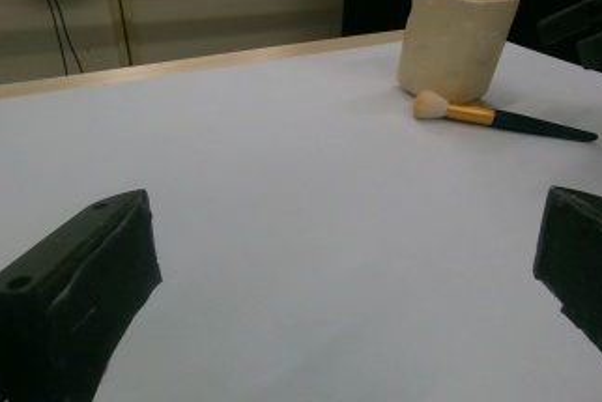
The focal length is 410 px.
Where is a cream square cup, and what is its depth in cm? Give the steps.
Position in the image: (460, 21)
Edges: (404, 30), (499, 52)
Size in the image = √((499 - 404)² + (52 - 30)²) = 98 px
Actual size ≈ 9.6 cm
Distance from the camera = focal length × actual size / size in the image = 410 × 9.6 / 98 = 40.2 cm
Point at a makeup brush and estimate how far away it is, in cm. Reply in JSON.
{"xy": [432, 107], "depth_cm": 39.2}
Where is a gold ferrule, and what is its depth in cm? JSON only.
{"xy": [473, 114], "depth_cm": 39.3}
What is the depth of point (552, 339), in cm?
20.6
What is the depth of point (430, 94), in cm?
39.5
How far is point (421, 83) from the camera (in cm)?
42.4
